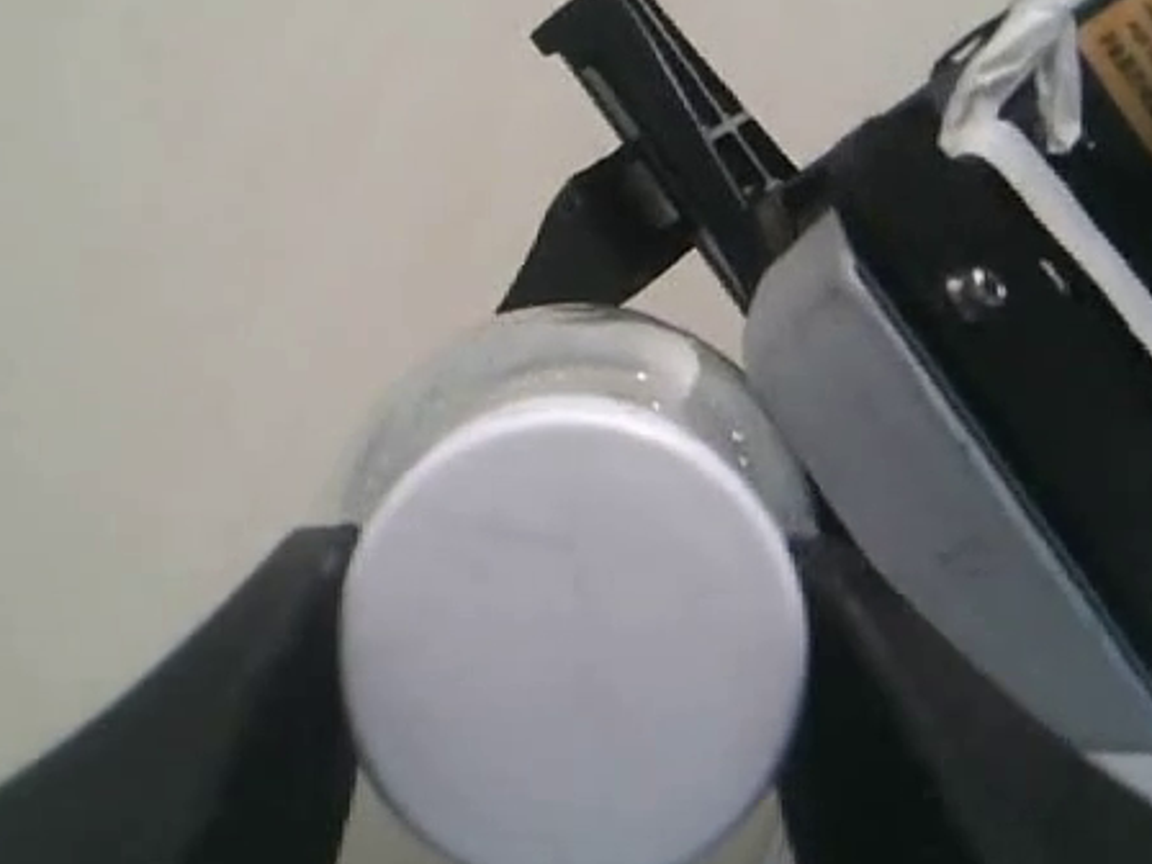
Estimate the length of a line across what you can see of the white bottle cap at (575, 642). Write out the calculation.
Real size ≈ 3.5 cm
Edges: (343, 642), (806, 642)
Size in the image = 806 − 343 = 463 px
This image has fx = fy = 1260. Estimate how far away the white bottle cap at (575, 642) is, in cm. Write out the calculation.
Depth = focal length × real size / size in the image = 1260 × 3.5 / 463 = 9.5 cm
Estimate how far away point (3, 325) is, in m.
0.383
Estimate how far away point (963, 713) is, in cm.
8.3
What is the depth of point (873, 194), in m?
0.159
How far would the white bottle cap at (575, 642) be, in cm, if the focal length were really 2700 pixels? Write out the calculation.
Depth = focal length × real size / size in the image = 2700 × 3.5 / 463 = 20.4 cm
